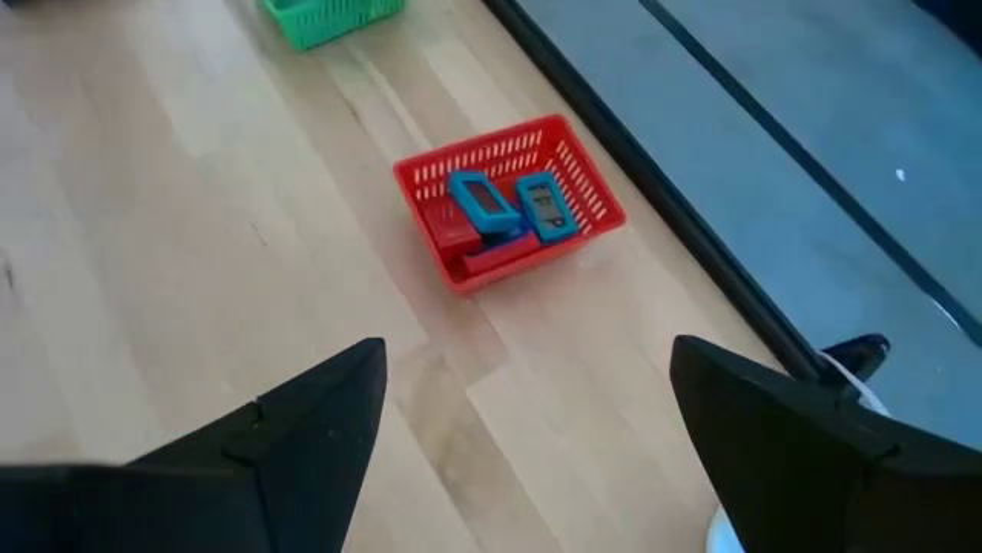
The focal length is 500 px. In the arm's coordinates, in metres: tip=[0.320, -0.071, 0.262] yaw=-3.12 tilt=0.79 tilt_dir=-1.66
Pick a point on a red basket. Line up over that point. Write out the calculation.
Red basket: pixel (507, 200)
Spot straight below the gripper: (461, 455)
Error right in the image ≈ 0.035 m
Error up in the image ≈ 0.210 m
Image right, in the arm's axes = (cos(yaw), sin(yaw)) = (cos(-3.12), sin(-3.12)) = (-1.000, -0.022)
Image up, in the arm's axes = (-sin(yaw), cos(yaw)) = (0.022, -1.000)
Move = error right × image right + error up × image up = 0.035 × (-1.000, -0.022) + 0.210 × (0.022, -1.000) = (-0.030, -0.211) m
Goal = tip + move = (0.320, -0.071) + (-0.030, -0.211) = (0.290, -0.282) m
Distance to move = √((-0.030)² + (-0.211)²) = 0.213 m
Already lined up (within 0.02 m)? 0.213 ≥ 0.02, so no
